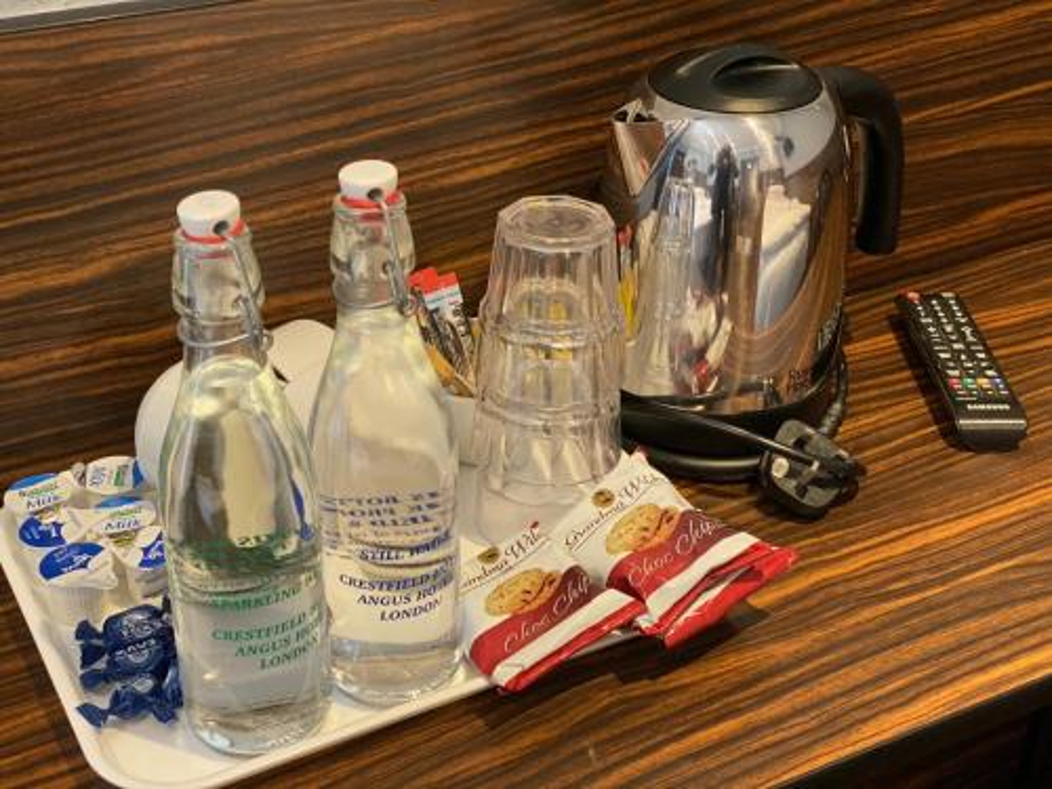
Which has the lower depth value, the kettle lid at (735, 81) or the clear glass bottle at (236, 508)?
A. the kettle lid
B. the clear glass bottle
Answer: B.
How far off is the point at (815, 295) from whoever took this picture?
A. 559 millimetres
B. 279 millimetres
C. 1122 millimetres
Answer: C.
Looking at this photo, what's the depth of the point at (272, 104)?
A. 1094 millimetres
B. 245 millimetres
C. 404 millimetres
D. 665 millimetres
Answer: A.
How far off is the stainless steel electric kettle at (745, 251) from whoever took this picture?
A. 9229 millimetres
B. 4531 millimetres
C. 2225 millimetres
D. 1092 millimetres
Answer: D.
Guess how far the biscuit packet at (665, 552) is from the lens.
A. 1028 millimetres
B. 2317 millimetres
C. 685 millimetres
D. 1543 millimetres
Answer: A.
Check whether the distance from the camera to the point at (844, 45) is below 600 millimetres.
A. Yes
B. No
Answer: B.
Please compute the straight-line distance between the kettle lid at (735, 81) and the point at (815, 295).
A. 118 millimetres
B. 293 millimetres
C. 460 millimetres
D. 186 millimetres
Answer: A.
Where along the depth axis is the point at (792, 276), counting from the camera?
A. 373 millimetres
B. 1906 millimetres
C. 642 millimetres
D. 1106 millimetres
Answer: D.
